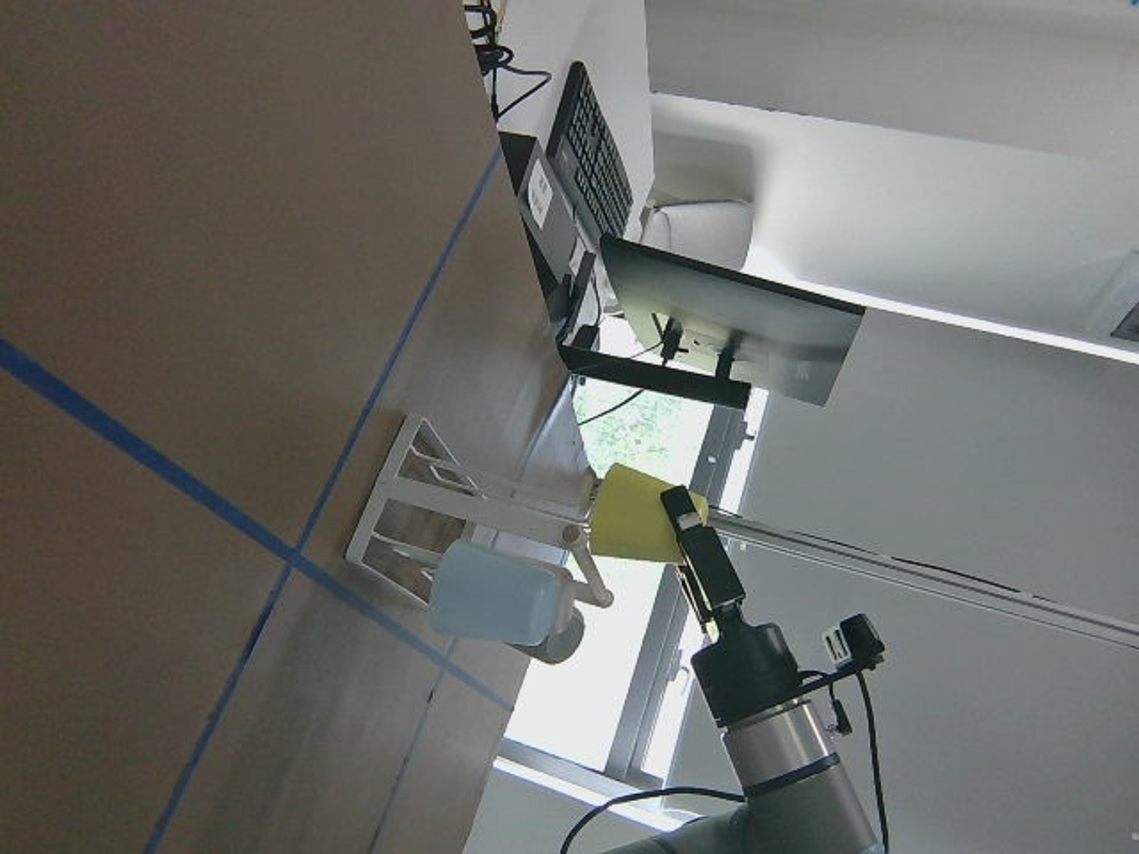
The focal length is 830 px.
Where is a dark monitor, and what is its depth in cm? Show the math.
Pixel: (766, 333)
Edges: (615, 293), (845, 357)
Apparent size = sqrt((845 - 615)^2 + (357 - 293)^2) = 239 px
True size: about 31.3 cm
Depth = focal length * true size / apparent size = 830 * 31.3 / 239 = 108.7 cm
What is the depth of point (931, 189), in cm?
224.5
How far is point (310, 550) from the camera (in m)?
0.600
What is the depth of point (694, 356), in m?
1.301
